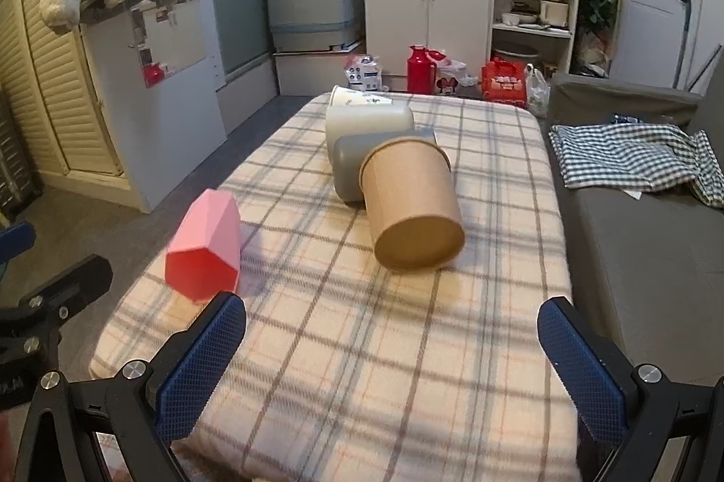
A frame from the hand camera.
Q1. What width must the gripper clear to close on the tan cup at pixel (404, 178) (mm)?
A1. Roughly 70 millimeters.

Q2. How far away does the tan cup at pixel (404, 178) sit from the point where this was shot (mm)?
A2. Roughly 274 millimeters.

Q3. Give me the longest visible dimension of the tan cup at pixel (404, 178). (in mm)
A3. Roughly 115 millimeters.

